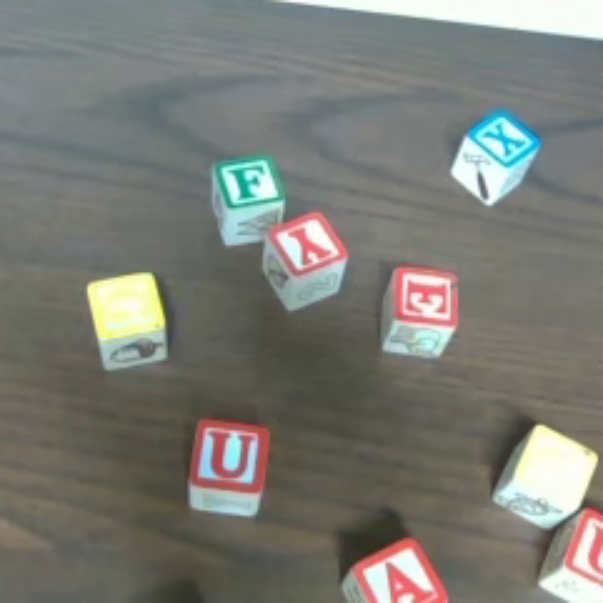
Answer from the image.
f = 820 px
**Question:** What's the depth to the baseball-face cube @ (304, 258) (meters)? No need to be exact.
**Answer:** 0.38m

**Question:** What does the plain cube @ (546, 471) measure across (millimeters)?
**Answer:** 33mm

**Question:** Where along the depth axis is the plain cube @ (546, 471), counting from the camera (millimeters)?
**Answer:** 345mm

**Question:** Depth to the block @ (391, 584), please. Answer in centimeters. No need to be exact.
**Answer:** 32cm

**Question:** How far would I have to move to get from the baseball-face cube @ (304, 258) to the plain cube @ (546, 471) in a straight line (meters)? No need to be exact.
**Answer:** 0.14m

